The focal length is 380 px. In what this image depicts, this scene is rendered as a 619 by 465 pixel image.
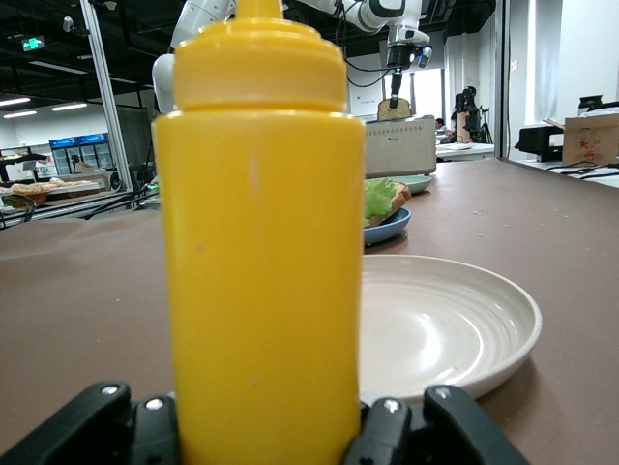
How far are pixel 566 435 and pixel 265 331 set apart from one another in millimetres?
158

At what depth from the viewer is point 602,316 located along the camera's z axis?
0.819ft

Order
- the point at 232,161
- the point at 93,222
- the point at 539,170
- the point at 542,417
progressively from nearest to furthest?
the point at 232,161
the point at 542,417
the point at 93,222
the point at 539,170

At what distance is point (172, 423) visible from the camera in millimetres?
95

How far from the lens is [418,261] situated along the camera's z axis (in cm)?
31.9

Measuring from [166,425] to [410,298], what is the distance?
0.22 metres

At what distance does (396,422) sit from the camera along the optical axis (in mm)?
97

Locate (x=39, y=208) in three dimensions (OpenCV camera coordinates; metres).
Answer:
(-1.111, -0.104, 1.510)

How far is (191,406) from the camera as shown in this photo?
8.4cm

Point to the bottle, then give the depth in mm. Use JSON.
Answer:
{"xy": [257, 242], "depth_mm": 72}

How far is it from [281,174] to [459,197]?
74.6cm

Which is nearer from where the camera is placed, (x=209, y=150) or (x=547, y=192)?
(x=209, y=150)

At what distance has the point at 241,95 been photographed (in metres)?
0.07

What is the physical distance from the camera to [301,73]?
7.4cm

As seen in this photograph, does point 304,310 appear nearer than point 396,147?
Yes

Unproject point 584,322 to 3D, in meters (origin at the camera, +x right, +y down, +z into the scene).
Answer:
(0.180, 0.058, 0.245)

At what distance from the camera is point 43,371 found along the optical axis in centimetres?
25.1

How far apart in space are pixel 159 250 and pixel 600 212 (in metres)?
0.64
